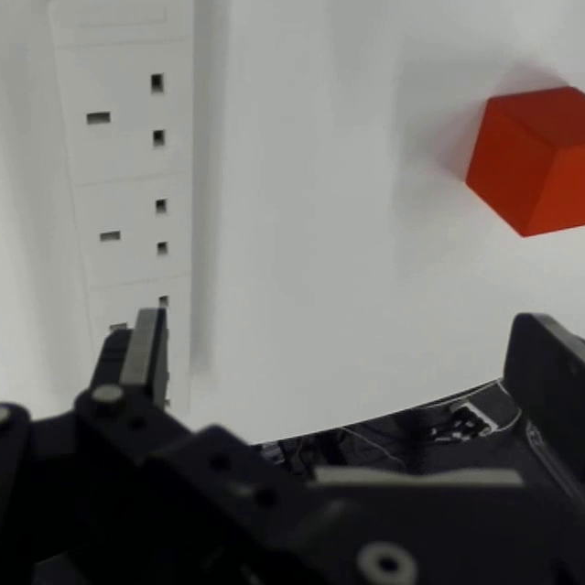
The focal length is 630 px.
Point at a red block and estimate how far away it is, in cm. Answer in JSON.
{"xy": [552, 159], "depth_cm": 27.2}
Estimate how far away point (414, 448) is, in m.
1.984
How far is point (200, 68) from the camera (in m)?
0.254
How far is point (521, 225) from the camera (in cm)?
29.7
